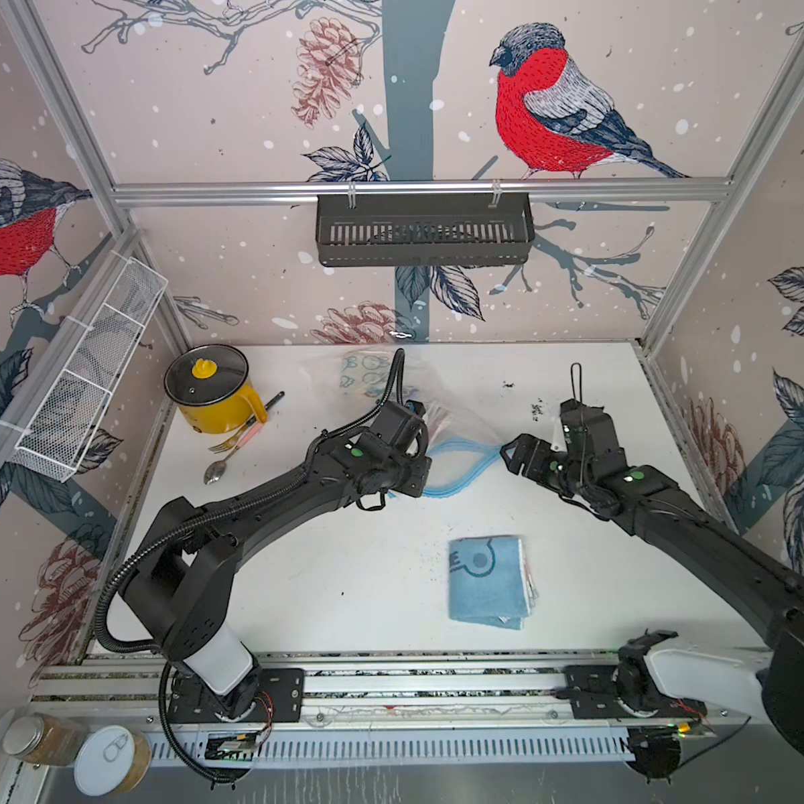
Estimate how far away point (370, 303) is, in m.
1.186
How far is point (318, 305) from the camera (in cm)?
119.4
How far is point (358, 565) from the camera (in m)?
0.881
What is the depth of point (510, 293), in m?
1.162
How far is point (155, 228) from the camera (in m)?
1.020
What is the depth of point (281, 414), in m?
1.106
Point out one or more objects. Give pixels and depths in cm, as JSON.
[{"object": "blue folded towel", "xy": [492, 582], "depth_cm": 84.1}, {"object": "yellow pot with lid", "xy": [212, 390], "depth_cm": 98.3}, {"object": "metal spoon", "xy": [215, 471], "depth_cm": 100.9}, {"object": "pink handled fork", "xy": [220, 460], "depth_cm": 101.3}, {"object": "black wire shelf basket", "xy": [356, 230], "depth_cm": 95.6}]
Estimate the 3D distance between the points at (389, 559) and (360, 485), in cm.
32.9
